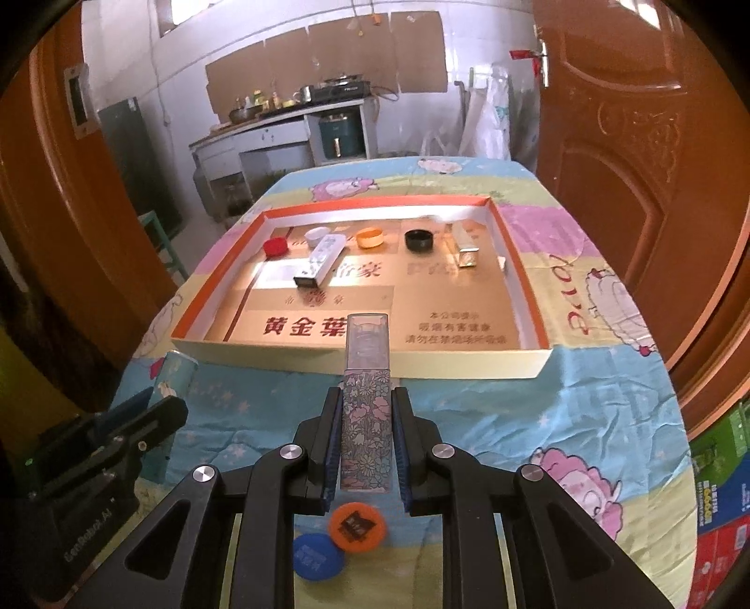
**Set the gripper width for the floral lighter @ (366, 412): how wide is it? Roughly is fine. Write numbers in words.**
two centimetres

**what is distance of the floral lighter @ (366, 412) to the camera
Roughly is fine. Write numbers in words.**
eleven centimetres

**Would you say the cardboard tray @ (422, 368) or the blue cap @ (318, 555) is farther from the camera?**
the cardboard tray

